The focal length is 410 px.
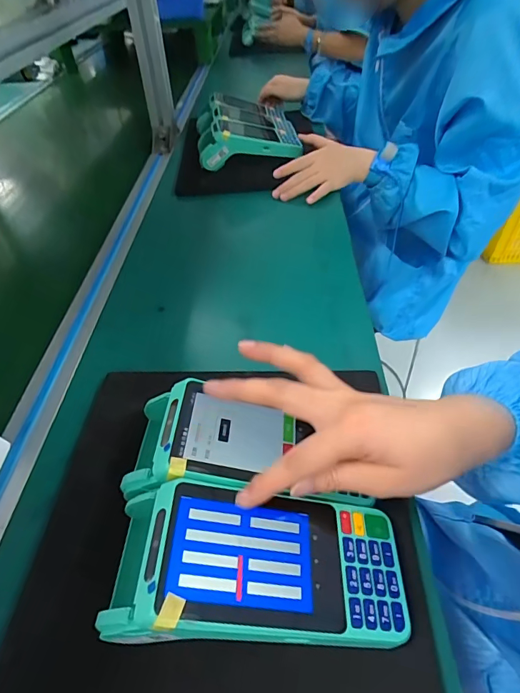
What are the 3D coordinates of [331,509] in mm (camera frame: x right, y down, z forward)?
(45, 103, 259)

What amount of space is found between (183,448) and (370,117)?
77.0 centimetres

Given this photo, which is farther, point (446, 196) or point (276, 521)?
point (446, 196)

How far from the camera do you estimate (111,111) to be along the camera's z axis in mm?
1287

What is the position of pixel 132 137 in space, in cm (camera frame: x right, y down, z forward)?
(-42.9, -70.3, 138.2)

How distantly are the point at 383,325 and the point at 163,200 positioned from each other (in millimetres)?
483

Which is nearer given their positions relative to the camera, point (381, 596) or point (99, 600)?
point (381, 596)

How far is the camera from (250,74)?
117.7 centimetres

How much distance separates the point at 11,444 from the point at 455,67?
2.110 feet

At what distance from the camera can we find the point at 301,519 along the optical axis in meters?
0.25

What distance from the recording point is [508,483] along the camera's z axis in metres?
0.28

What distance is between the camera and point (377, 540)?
252mm

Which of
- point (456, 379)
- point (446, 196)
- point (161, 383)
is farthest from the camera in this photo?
point (446, 196)

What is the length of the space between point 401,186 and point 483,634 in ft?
1.79

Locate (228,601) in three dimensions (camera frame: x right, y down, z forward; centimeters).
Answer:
(-1.6, 13.1, 21.1)

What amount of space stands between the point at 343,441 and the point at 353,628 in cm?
9.7

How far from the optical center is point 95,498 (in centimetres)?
30.8

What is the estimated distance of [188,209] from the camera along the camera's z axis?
63.3 cm

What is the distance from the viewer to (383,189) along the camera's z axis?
0.63 metres

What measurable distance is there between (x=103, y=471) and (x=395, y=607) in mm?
222

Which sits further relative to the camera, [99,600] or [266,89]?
[266,89]

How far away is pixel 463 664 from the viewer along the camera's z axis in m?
0.32

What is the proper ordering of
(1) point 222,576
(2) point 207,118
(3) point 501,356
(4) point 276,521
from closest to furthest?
(1) point 222,576 → (4) point 276,521 → (2) point 207,118 → (3) point 501,356
